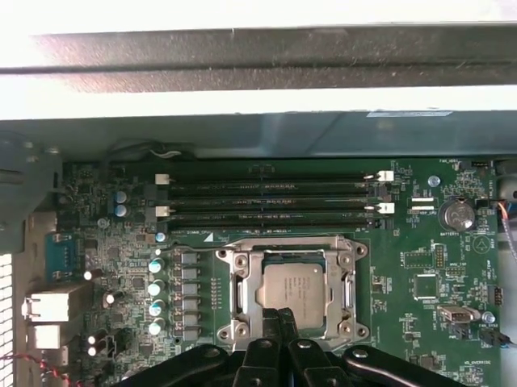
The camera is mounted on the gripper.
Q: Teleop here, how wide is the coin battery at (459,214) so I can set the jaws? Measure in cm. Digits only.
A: 2.3
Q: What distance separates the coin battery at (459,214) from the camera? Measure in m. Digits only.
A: 0.214
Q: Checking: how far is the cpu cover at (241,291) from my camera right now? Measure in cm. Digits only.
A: 21.1
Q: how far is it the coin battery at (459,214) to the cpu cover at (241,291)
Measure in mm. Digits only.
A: 155
